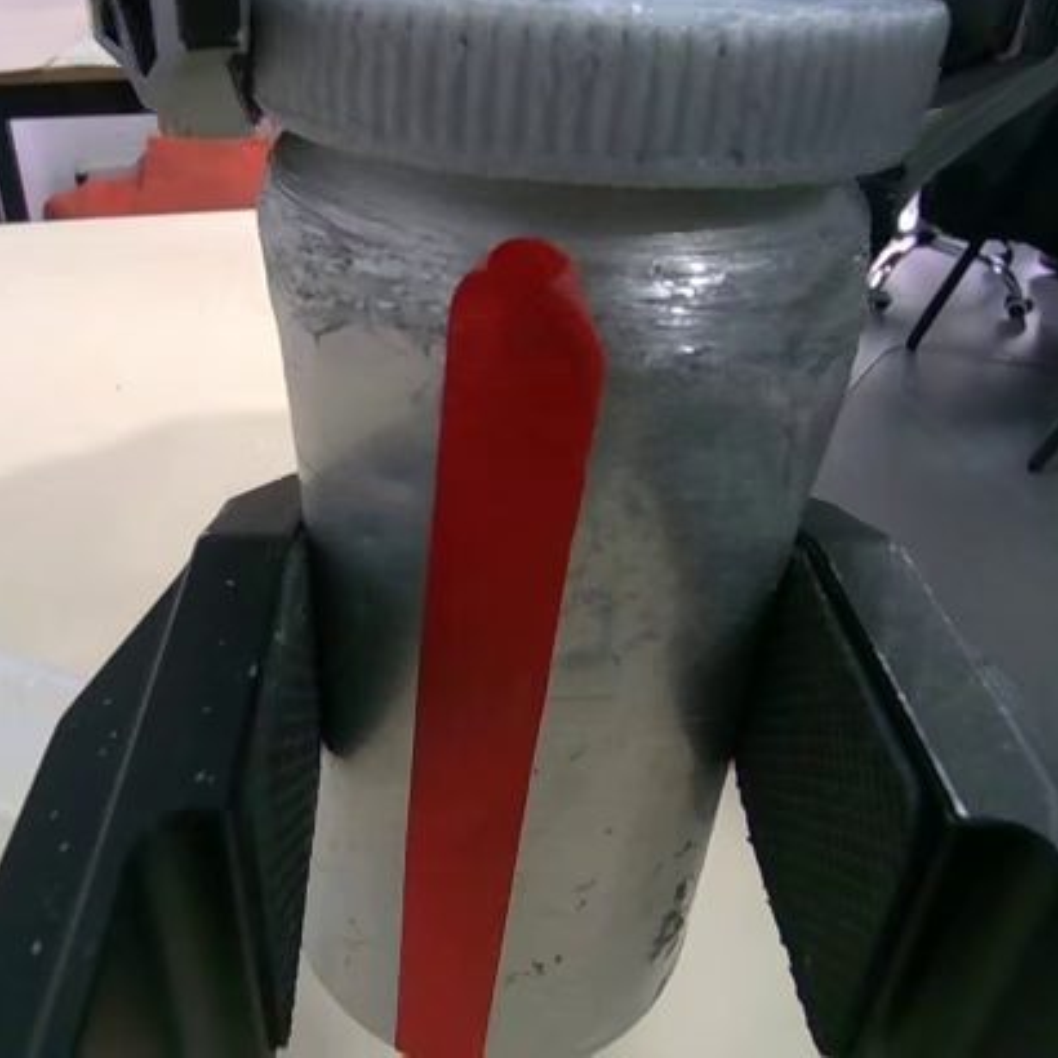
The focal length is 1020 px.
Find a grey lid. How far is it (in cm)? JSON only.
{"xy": [489, 50], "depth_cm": 5.7}
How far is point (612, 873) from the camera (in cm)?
8.6
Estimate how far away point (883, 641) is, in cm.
6.8
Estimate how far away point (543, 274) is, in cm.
6.1
